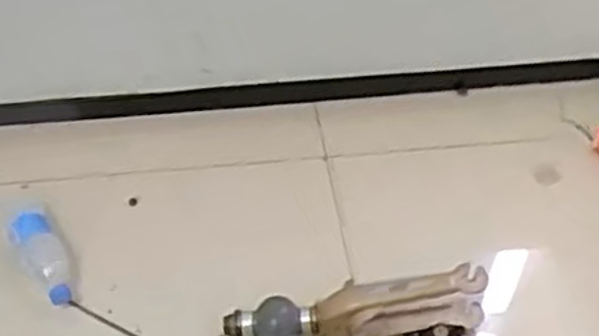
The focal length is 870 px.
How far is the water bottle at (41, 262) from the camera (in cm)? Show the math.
Opposite edges: (20, 210), (70, 303)
True size ≈ 15.9 cm
Size in pixels = √((70 − 20)² + (303 − 210)²) = 106 px
Depth = focal length × true size / size in pixels = 870 × 15.9 / 106 = 130.5 cm
